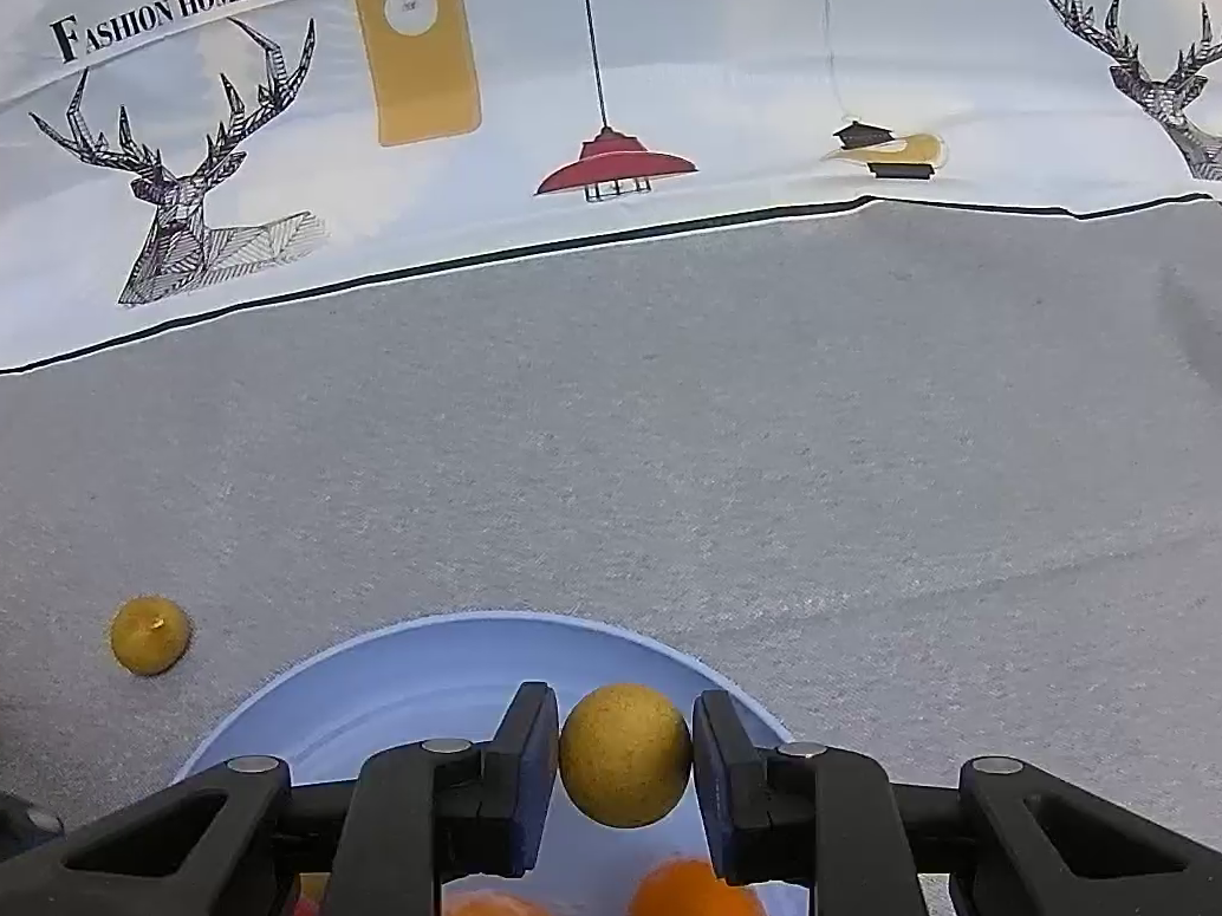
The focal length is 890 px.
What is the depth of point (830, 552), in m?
0.290
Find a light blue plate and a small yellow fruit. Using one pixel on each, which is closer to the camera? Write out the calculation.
Light blue plate: at (434, 677), depth ≈ 25.5 cm
Small yellow fruit: at (624, 757), depth ≈ 13.0 cm
Compare the depths: 13.0 < 25.5
Closer: small yellow fruit
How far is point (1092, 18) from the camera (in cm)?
44.2
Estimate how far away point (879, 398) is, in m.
0.328
